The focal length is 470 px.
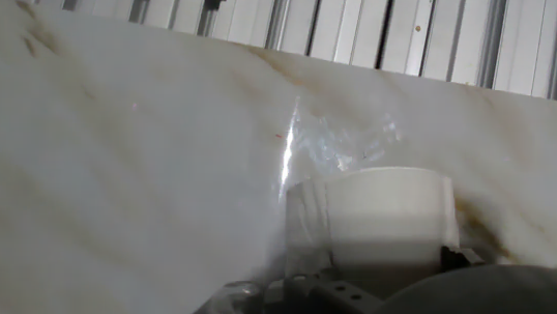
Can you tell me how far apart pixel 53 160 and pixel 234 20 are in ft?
0.474

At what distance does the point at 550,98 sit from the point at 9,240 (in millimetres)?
349

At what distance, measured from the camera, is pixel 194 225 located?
0.293 m

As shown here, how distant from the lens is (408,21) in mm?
303

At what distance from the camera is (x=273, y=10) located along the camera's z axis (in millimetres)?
308

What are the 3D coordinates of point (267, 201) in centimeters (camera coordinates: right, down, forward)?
(-0.7, 2.8, 29.2)

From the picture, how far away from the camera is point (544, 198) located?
0.283 metres

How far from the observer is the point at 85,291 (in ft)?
0.960

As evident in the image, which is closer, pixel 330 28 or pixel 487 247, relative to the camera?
pixel 487 247

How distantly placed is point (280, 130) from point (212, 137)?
0.140 ft

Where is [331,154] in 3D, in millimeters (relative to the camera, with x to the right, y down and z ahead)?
(34, -1, 293)

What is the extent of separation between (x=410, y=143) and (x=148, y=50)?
17.8 centimetres

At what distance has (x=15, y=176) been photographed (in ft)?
0.993

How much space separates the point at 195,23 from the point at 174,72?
0.116 feet

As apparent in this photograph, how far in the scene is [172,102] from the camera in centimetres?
30.3

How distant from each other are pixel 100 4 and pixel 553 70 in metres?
0.296

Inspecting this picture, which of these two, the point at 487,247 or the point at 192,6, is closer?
the point at 487,247

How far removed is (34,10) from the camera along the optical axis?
31.4 centimetres

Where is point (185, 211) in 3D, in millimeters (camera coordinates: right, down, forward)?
(-57, 34, 294)

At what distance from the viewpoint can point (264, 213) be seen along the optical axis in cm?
29.1

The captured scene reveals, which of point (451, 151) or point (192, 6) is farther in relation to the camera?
point (192, 6)
